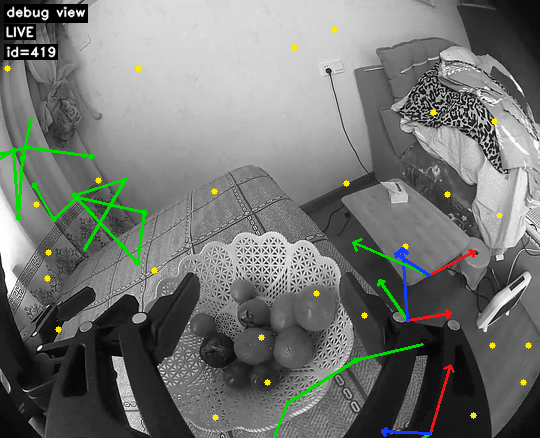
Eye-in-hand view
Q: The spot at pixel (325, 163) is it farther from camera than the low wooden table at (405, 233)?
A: Yes.
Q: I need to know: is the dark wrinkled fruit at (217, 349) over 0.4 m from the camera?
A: No.
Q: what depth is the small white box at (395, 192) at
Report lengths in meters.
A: 0.841
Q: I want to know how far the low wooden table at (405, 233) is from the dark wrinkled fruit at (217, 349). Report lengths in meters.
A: 0.815
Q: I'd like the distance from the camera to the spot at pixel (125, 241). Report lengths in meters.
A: 0.520
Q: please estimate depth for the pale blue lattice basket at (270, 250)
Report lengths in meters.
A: 0.242
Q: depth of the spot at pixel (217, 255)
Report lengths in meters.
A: 0.255
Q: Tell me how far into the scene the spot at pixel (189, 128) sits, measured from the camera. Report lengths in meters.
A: 1.000
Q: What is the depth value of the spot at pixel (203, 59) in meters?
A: 0.815
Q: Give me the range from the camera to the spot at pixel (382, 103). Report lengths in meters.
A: 1.038
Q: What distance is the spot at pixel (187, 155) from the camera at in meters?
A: 1.073
